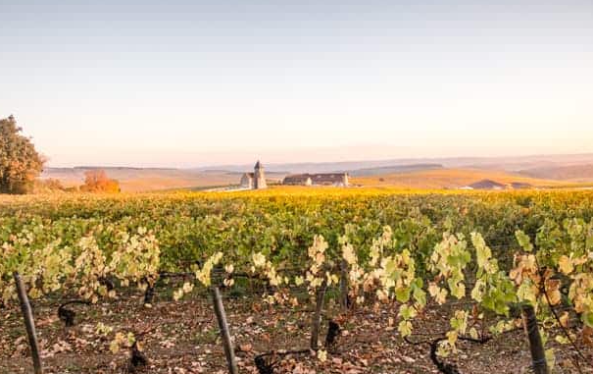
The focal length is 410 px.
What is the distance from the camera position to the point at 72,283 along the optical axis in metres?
11.2

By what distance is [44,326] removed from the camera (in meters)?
8.23

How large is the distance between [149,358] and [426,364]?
4503 mm

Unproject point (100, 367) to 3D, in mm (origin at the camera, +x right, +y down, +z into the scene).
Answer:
(-3137, 2888, 6432)

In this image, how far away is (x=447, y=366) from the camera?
571cm

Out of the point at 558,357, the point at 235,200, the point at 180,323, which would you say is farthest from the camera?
the point at 235,200

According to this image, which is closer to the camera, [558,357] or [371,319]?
[558,357]

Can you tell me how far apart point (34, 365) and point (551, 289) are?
7043 millimetres

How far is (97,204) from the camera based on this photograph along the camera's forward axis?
2092 centimetres

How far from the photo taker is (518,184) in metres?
74.8

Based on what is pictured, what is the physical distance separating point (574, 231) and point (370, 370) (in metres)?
5.53

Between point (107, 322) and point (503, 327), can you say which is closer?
point (503, 327)

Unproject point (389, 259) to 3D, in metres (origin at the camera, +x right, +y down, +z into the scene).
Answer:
(1.06, 0.83, 4.72)

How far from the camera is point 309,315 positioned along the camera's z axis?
29.0 feet

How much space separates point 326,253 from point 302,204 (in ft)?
34.1

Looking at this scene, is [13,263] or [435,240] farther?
[435,240]

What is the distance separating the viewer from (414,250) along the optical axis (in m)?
9.97

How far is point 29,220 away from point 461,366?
48.5 ft

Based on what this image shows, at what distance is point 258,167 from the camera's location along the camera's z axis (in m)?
77.2

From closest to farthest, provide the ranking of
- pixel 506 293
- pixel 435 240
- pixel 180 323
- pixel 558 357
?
pixel 506 293 < pixel 558 357 < pixel 180 323 < pixel 435 240

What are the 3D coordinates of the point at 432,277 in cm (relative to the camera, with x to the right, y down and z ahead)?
(363, 242, 1110)

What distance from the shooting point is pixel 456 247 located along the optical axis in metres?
4.34

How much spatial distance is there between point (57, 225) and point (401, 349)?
9647 mm
